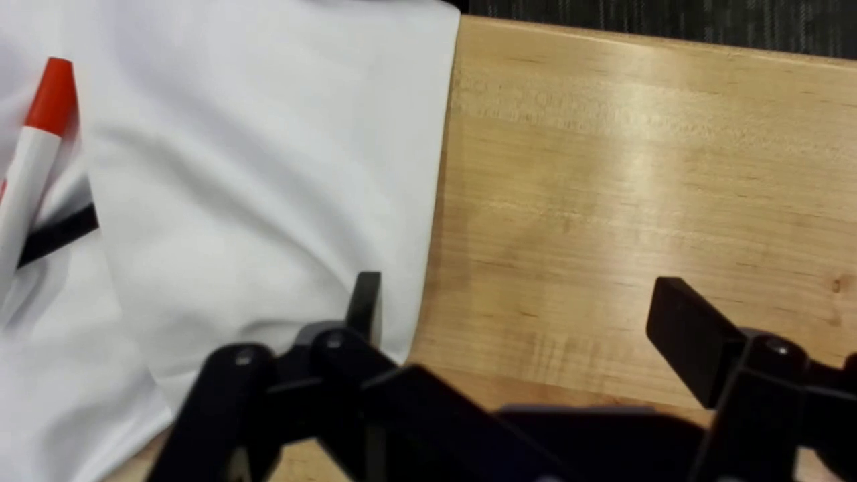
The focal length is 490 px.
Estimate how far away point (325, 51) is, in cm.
25.0
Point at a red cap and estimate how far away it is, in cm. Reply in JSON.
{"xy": [51, 108], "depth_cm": 24.0}
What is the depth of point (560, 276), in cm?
25.8
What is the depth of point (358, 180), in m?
0.24
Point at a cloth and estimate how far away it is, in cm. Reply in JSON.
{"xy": [254, 152], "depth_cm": 22.8}
